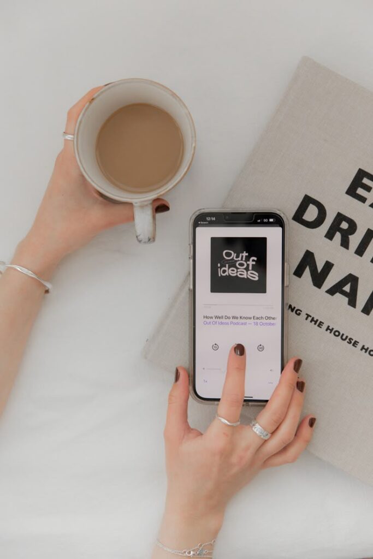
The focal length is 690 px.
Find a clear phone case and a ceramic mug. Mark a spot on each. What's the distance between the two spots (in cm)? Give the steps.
Clear phone case: pixel (190, 288), depth ≈ 54.0 cm
Ceramic mug: pixel (99, 117), depth ≈ 48.0 cm
Difference in the image plane ≈ 13.7 cm
Depth difference = 54.0 − 48.0 = 6.0 cm
Distance = √(difference in the image plane² + depth difference²) = √(13.7² + 6.0²) = 15.0 cm
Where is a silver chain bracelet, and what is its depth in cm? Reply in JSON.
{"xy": [191, 551], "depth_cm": 53.8}
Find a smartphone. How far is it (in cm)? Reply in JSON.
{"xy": [237, 299], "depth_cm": 53.8}
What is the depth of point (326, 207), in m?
0.54
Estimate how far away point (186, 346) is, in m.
0.55
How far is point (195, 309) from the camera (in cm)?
54.1
